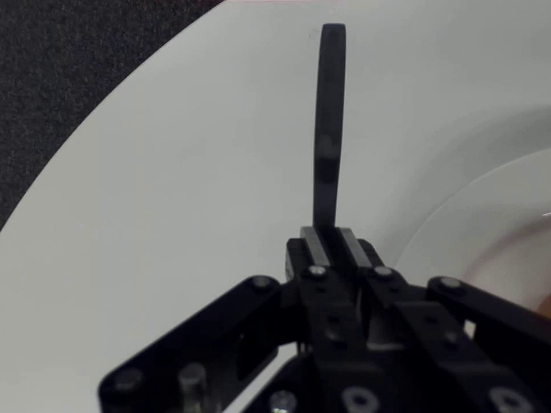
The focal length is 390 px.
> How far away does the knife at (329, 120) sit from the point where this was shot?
Depth: 164 millimetres.
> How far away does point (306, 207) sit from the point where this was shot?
Depth: 288 millimetres.
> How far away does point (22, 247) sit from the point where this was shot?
Depth: 334 millimetres.
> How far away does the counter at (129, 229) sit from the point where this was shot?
Depth: 314 millimetres.
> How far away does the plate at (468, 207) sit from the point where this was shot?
Depth: 248 millimetres.
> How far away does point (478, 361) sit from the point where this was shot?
Depth: 83 millimetres.
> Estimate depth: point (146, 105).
I'd say 316 millimetres.
